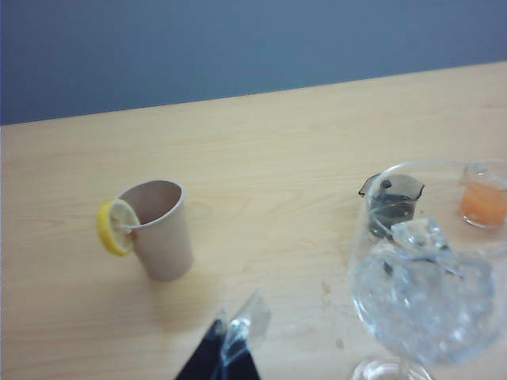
Input: Sideways adjustment for the lemon slice at (120, 222)?
Output: left: 4.8 inches
Input: how far away is the lemon slice at (120, 222) from the camera in this shot
Output: around 13.1 inches
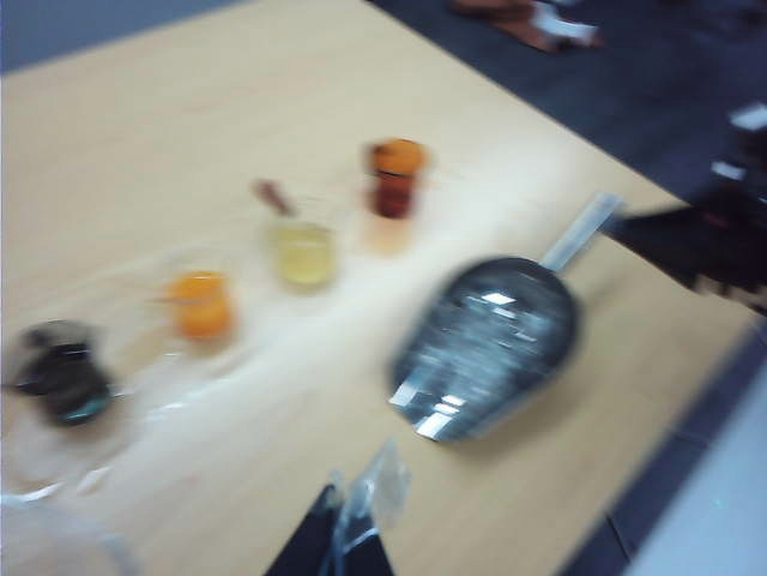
Input: Sideways adjustment for the scoop?
Output: right: 3.3 inches
Input: how far away is the scoop from the camera in this shot
Output: around 17.8 inches
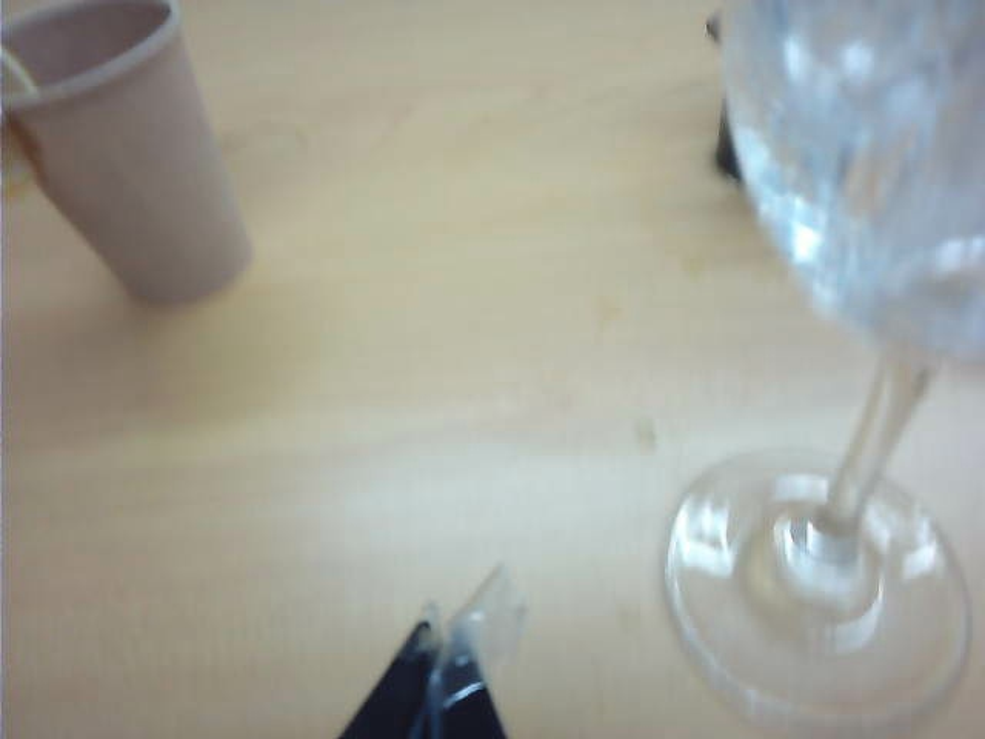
Input: Sideways adjustment for the beige paper cup?
Output: left: 4.5 inches
Input: how far away is the beige paper cup from the camera in this shot
Output: around 9.1 inches
